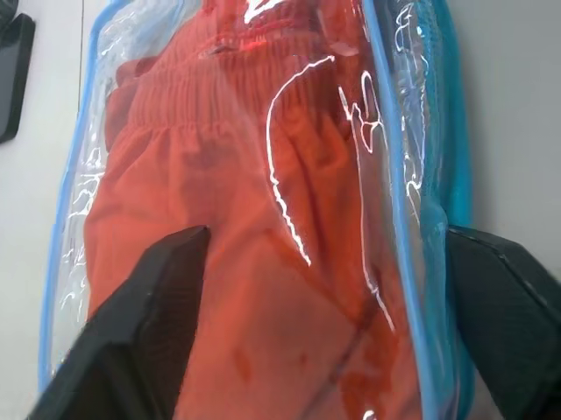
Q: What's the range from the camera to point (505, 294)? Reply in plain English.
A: It's about 6.9 cm away.
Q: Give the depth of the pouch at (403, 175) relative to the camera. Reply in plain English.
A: Close to 9.3 cm.
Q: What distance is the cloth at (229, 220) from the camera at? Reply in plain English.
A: About 11.8 cm.
